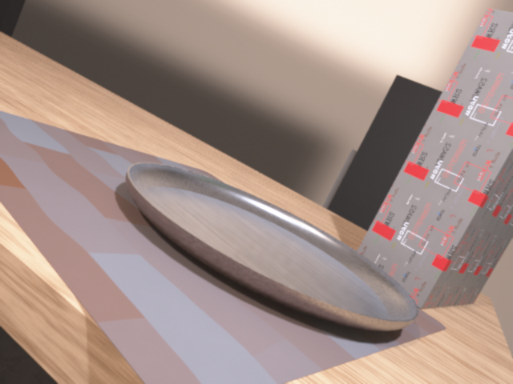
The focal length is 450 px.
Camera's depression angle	8 degrees
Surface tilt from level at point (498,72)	90 degrees
